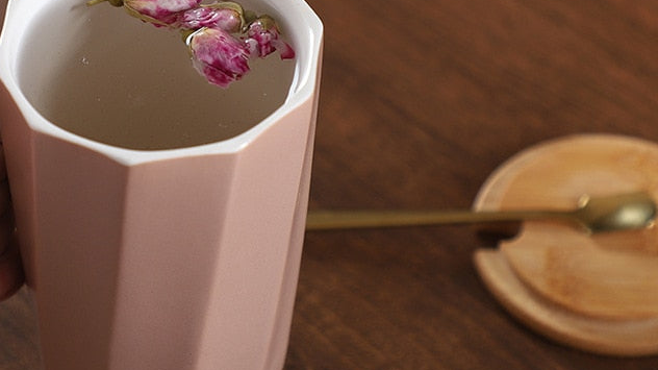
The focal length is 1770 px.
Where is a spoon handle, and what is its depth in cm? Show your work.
Pixel: (430, 218)
Edge pixels: (307, 220), (574, 214)
Size in the image = √((574 − 307)² + (220 − 214)²) = 267 px
Real size ≈ 9.2 cm
Depth = focal length × real size ÷ size in the image = 1770 × 9.2 ÷ 267 = 61.0 cm
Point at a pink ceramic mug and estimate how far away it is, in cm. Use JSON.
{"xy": [158, 220], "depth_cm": 44.9}
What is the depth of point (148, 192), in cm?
44.0
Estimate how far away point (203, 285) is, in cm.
47.2
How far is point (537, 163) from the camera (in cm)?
63.8
